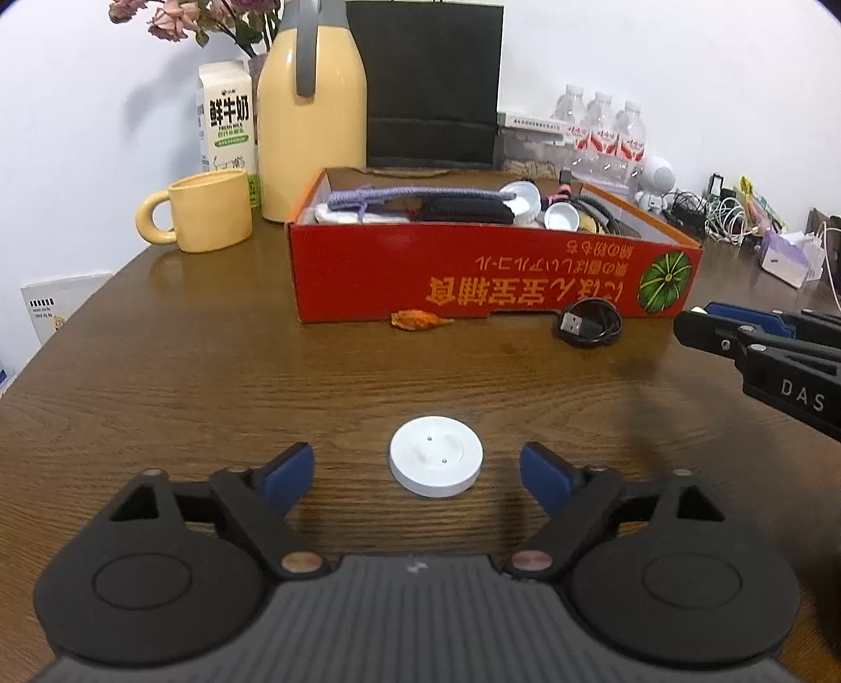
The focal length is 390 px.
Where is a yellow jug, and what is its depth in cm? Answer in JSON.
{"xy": [314, 86], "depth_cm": 34.0}
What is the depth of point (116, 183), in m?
0.594
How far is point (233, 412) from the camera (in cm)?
18.9
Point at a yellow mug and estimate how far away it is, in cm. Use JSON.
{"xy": [211, 205], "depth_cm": 35.1}
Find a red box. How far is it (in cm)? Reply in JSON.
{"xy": [445, 269], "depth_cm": 24.6}
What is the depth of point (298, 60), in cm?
30.8
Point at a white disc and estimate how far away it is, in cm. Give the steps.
Pixel: (433, 454)
Edges: (389, 457), (482, 457)
Apparent size = 482 - 389 = 93 px
Actual size ~ 4.0 cm
Depth = focal length * actual size / apparent size = 390 * 4.0 / 93 = 16.8 cm
